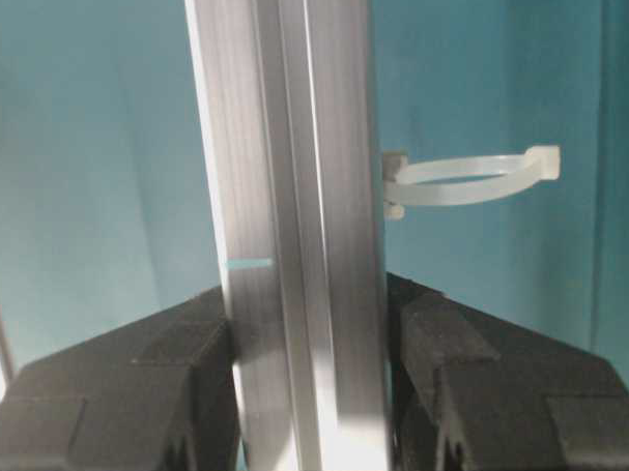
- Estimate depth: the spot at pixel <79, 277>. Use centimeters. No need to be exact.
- 52 centimeters.
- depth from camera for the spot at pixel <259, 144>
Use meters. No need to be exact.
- 0.12 meters.
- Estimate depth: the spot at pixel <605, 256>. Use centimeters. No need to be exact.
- 49 centimeters, roughly.
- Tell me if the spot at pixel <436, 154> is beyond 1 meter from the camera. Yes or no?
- No.
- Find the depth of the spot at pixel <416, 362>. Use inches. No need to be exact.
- Looks like 4 inches.
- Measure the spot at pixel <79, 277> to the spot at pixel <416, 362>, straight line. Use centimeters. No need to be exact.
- I get 46 centimeters.
